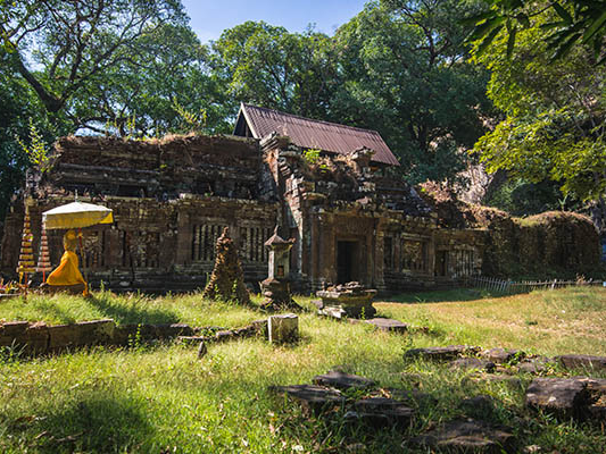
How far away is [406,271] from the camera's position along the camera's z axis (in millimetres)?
17342

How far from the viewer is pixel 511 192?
2934 centimetres

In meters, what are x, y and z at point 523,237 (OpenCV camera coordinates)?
(12.42, 0.61, 21.82)

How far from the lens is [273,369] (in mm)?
5374

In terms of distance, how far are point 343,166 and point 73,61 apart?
2027cm

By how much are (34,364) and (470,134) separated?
3340cm

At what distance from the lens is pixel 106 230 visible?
13.4 meters

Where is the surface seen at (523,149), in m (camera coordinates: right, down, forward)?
(6.42, -2.27, 11.27)

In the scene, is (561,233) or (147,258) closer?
(147,258)

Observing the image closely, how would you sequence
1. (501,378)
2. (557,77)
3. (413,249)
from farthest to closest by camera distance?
(413,249), (557,77), (501,378)

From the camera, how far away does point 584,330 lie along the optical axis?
29.9ft

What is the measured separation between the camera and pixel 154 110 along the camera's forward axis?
88.4 feet

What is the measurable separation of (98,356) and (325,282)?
9.37 meters

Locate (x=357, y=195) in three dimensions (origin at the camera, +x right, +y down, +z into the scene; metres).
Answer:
(2.43, -1.39, 17.28)

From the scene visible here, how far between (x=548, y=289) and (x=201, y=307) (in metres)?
13.3

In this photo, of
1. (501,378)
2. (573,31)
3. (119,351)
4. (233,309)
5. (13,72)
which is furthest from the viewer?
(13,72)

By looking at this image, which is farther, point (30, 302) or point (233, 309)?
point (233, 309)

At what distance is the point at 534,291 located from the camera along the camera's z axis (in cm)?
1510

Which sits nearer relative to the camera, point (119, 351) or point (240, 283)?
point (119, 351)

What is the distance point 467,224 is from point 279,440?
63.0 feet

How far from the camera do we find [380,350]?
21.8ft

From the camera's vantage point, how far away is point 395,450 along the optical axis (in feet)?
9.92

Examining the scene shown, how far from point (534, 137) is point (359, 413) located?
11.1m
